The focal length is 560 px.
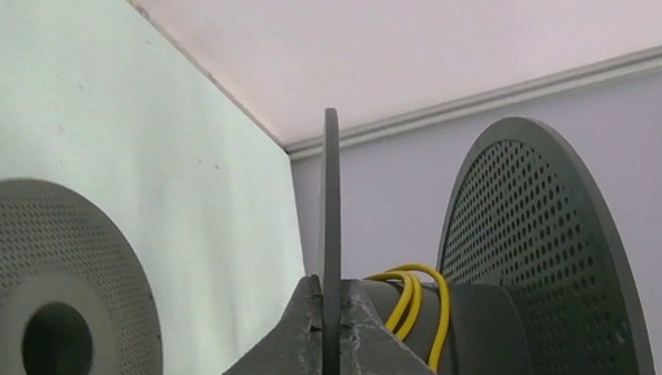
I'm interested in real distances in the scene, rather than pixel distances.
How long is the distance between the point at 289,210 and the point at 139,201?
451 mm

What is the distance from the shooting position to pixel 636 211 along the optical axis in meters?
0.90

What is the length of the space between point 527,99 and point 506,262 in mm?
878

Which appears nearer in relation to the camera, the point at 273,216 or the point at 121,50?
the point at 121,50

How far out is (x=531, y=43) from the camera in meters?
0.88

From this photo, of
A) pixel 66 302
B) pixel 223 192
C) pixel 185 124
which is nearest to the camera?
pixel 66 302

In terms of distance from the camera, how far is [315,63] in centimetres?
84.1

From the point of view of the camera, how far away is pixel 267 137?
957 millimetres

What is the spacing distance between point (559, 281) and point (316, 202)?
3.007ft

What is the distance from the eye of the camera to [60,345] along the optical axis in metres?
0.33

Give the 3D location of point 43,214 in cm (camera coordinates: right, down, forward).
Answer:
(-16.7, 1.6, 32.7)

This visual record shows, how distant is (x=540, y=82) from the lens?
98.5 centimetres

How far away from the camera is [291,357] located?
88 mm

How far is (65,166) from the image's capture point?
0.46m

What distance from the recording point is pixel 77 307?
0.33 meters

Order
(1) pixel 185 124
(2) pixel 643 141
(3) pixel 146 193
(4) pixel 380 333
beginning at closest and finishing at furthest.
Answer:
(4) pixel 380 333
(3) pixel 146 193
(1) pixel 185 124
(2) pixel 643 141

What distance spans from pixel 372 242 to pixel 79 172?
2.067ft

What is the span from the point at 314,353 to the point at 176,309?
1.651 ft

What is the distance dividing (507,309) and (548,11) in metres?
0.74

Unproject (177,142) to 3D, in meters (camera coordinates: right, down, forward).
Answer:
(-0.176, -0.051, 0.649)

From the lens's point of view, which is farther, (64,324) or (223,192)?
(223,192)

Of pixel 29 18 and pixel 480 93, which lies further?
pixel 480 93

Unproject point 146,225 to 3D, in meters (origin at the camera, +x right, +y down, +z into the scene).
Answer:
(-0.180, 0.038, 0.547)
